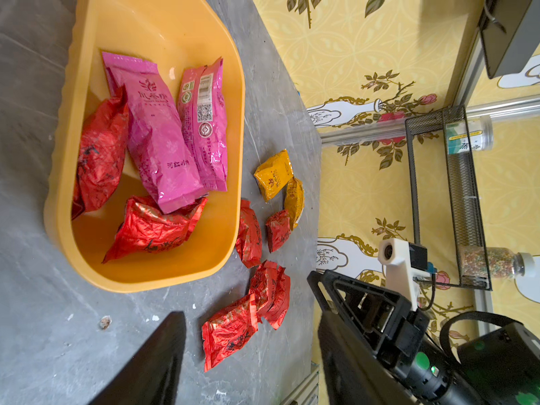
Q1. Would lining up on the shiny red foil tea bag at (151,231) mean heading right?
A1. no

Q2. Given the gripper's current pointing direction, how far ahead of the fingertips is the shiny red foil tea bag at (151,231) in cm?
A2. 10 centimetres

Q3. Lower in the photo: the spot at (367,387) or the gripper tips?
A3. the spot at (367,387)

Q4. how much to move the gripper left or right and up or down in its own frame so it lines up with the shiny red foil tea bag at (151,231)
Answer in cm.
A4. left: 8 centimetres, down: 2 centimetres

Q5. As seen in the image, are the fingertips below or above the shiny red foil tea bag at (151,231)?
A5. below

